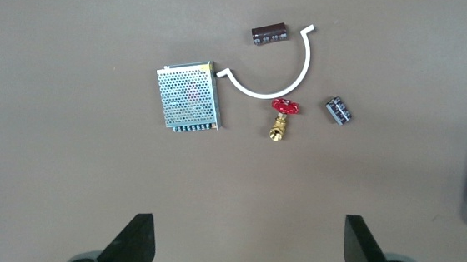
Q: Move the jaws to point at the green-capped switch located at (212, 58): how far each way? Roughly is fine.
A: Not visible
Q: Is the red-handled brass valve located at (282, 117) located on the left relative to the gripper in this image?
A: Nope
